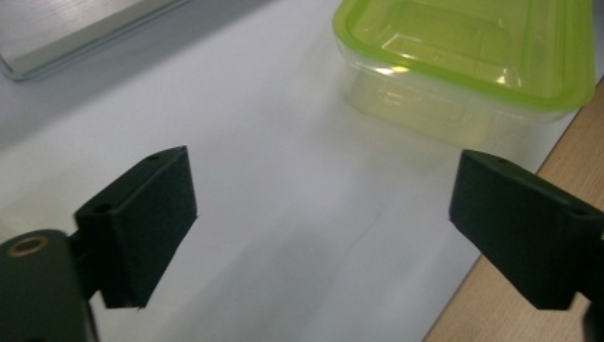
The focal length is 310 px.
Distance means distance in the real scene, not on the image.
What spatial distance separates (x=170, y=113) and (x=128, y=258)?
12.4 cm

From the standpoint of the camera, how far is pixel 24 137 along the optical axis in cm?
16.3

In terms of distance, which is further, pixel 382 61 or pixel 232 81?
pixel 232 81

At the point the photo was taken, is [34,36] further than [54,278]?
Yes

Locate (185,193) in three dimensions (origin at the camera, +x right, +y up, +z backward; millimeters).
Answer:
(-35, -7, -95)

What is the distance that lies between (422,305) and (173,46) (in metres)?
0.208

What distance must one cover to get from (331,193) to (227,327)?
74 millimetres

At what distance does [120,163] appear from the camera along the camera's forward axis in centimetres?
15.6

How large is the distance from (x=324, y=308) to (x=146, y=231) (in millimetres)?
80

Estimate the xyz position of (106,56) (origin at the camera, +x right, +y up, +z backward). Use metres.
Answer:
(-0.125, 0.074, -0.197)

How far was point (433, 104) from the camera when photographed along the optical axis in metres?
0.184

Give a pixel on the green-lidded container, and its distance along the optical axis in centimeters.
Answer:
(470,57), 20.4 centimeters

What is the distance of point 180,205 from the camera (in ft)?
0.300

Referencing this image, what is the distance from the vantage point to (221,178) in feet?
0.504

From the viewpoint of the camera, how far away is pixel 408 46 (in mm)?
208

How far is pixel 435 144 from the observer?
0.169 m

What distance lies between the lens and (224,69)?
0.194m

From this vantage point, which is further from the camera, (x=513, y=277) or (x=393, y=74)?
(x=393, y=74)
